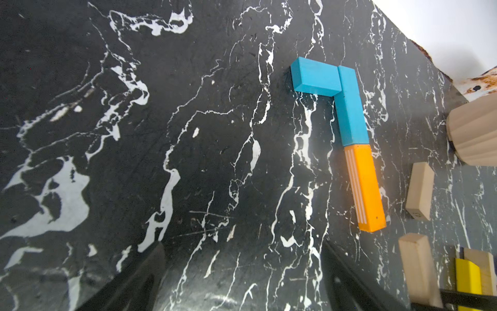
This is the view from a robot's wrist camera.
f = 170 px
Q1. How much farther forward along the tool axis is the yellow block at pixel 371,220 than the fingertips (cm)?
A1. 6.9 cm

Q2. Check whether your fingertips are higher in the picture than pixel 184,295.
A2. yes

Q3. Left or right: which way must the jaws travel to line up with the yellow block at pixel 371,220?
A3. right

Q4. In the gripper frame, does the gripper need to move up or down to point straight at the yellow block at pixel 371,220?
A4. down

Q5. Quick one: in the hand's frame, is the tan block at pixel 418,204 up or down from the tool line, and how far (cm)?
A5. down by 7.1 cm

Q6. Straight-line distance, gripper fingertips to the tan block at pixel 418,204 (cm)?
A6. 26.0 cm

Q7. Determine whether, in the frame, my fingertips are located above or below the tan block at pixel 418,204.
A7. below

